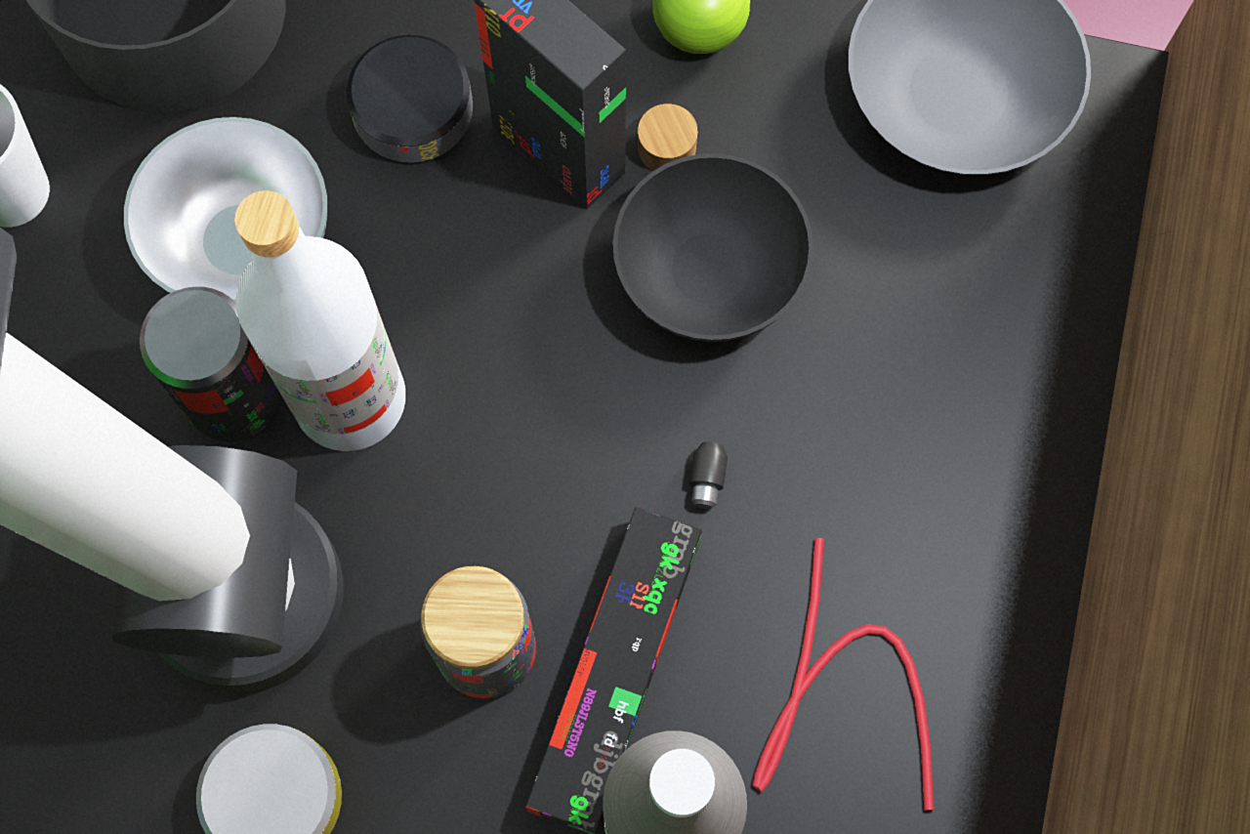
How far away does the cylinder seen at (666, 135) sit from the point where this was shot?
123.7 centimeters
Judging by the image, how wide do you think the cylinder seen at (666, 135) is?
4.3 centimeters
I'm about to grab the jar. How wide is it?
6.1 centimeters
